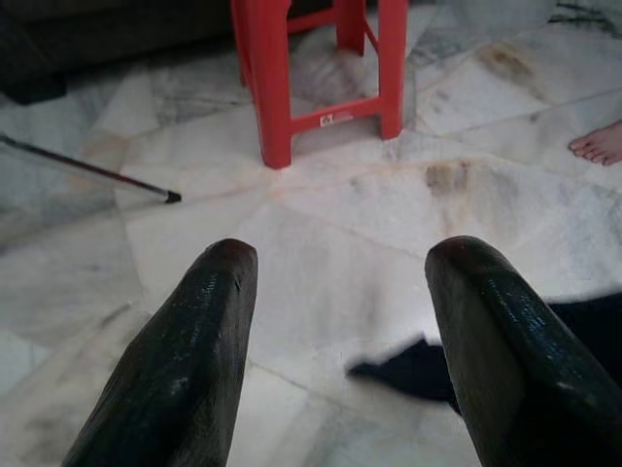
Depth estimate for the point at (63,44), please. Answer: 90.5 centimetres
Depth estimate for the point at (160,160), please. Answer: 95.0 centimetres
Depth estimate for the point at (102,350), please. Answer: 76.3 centimetres
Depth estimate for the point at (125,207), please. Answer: 89.8 centimetres
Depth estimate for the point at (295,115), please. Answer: 98.4 centimetres
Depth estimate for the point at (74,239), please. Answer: 87.2 centimetres
